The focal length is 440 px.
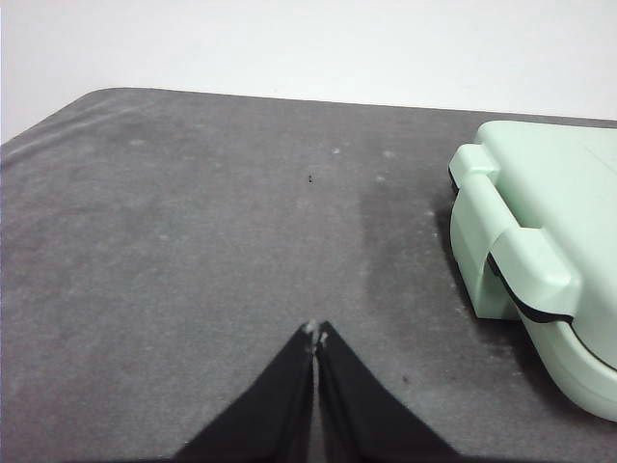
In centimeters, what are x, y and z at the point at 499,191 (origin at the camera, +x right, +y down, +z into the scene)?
(12.9, -2.9, 30.9)

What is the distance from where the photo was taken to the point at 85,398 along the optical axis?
0.23 metres

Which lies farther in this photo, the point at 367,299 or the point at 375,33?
the point at 375,33

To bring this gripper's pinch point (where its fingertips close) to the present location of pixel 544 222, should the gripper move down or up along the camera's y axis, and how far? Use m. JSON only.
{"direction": "up", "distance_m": 0.035}

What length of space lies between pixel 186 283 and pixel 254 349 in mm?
80

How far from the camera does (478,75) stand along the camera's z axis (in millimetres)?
668

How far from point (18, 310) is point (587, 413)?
0.35 metres

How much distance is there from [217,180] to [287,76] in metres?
0.30

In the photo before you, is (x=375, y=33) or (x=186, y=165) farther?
(x=375, y=33)

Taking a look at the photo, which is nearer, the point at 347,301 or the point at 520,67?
the point at 347,301

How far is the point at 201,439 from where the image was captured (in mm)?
71

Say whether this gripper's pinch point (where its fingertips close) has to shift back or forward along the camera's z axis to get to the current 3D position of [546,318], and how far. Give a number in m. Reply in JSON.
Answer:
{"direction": "forward", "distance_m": 0.096}

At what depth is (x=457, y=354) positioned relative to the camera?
272 mm

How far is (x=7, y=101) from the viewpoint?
0.72 m

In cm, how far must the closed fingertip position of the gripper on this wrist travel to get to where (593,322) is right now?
14.9

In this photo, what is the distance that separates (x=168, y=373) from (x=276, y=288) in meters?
0.09

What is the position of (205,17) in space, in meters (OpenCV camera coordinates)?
(-0.159, -0.309, 0.635)

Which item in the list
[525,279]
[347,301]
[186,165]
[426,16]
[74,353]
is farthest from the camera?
[426,16]

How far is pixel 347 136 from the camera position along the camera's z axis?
57.3 cm

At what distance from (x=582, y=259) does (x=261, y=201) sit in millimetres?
275

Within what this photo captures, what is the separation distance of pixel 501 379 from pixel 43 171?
0.45 metres

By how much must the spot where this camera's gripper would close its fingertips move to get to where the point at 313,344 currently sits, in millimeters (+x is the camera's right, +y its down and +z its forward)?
(-1, -3, -18)

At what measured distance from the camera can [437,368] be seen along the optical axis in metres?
0.26

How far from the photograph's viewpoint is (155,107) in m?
0.62

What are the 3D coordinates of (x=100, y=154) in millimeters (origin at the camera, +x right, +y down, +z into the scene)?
(-236, -85, 483)

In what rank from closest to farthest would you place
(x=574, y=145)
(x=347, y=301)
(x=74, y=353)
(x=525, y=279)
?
(x=525, y=279) < (x=74, y=353) < (x=347, y=301) < (x=574, y=145)

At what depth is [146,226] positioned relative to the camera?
0.37 meters
